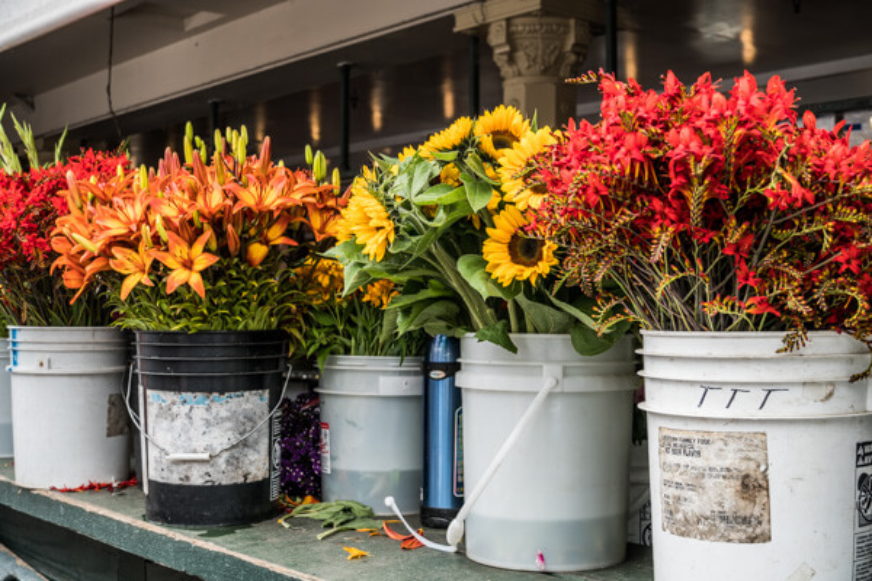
1. Depth of the white plastic bucket at 547,453 from the viewer in m? Format: JSON
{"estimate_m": 2.25}
2. Along the viewing direction, how far away is the blue water bottle at 442,436 in m? Format: JSON
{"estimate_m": 2.52}
3. Which of pixel 534,413 and pixel 210,199 is at the front, depth-wise? Format: JSON
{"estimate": "pixel 534,413"}
4. what depth is the white label on bucket at 208,436 at
Use m. Format: JSON
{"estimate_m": 2.59}
5. What's the spatial distance between the black plastic bucket at 210,424 and the white label on bucket at 208,436 in m? Format: JSON
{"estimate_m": 0.02}
6. What's the distance to the black plastic bucket at 210,424 from the camera position in m? Format: JSON
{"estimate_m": 2.59}
7. Guess how far pixel 291,469 is from the lens. Use m. Format: JSON
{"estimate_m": 2.81}
8. Tell me the distance from the viewpoint to pixel 95,260. Use m. Format: JSON
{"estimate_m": 2.67}
